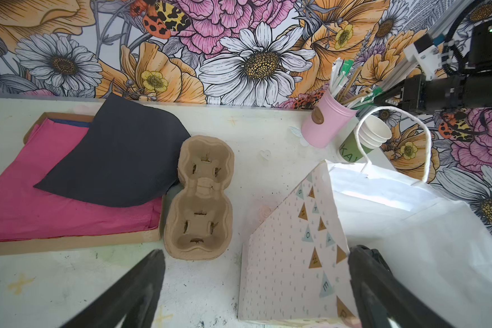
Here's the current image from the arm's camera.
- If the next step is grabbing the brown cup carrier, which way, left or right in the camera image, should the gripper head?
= left
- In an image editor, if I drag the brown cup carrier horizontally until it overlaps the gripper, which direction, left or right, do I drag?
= right
